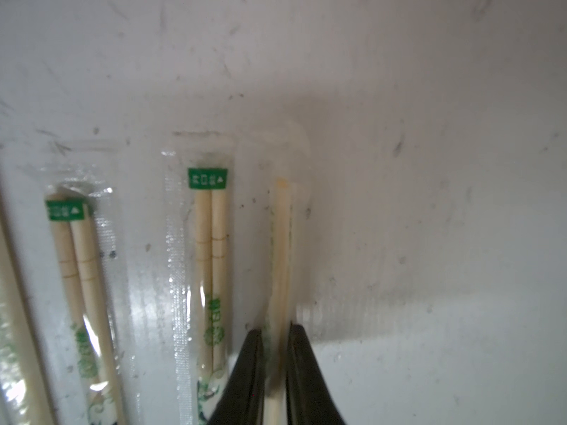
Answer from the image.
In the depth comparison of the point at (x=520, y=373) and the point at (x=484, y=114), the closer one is the point at (x=484, y=114).
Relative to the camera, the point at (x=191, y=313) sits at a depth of 9.0 centimetres.
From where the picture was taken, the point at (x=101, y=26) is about 6.5 centimetres away.
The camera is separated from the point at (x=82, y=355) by 8.3 centimetres.
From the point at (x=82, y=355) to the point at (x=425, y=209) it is 14.0 centimetres.
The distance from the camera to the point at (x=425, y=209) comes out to 9.9 centimetres.
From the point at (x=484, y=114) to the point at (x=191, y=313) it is 13.3 centimetres.
